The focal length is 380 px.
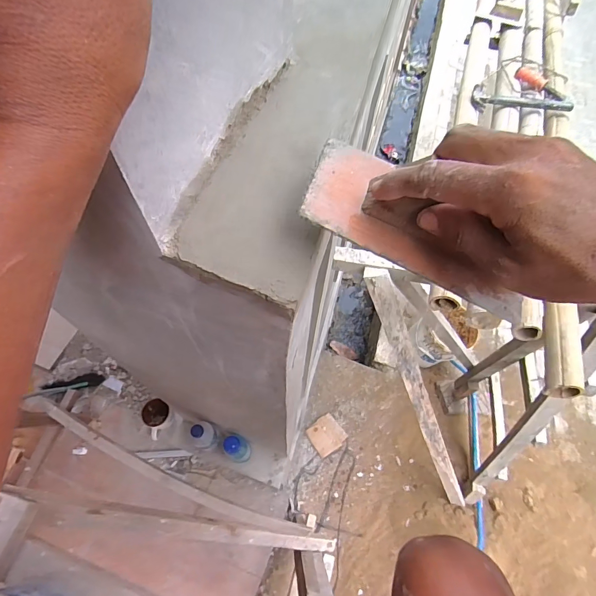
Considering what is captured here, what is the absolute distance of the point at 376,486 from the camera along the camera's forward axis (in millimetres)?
1729

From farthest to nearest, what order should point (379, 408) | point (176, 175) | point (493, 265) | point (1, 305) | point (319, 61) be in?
point (379, 408)
point (319, 61)
point (176, 175)
point (493, 265)
point (1, 305)

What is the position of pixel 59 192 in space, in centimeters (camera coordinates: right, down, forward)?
(-7.9, -3.5, 12.6)

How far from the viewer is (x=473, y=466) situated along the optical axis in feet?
5.810

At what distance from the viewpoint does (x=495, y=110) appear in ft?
3.454

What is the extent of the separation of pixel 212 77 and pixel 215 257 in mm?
117

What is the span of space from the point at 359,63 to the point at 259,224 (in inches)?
8.99

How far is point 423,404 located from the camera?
46.82 inches

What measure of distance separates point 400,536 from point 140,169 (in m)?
1.868

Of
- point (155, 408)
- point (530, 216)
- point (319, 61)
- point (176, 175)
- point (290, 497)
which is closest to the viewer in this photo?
point (530, 216)

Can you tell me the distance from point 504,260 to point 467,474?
1.932m

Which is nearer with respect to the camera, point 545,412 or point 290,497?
point 545,412

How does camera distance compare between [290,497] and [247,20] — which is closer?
[247,20]

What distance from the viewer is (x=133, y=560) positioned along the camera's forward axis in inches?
61.33

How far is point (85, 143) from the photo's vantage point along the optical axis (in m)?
0.129

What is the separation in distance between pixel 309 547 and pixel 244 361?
39.01 inches

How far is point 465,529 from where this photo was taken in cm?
153.6

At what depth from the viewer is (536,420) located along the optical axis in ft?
3.675

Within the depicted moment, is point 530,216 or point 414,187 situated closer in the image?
point 530,216

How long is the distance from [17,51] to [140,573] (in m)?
1.953

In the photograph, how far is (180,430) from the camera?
1.128m

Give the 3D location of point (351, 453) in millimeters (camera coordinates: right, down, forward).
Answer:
(258, 747, 1814)

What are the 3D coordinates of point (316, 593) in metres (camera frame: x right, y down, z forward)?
(0.040, 0.641, 0.821)
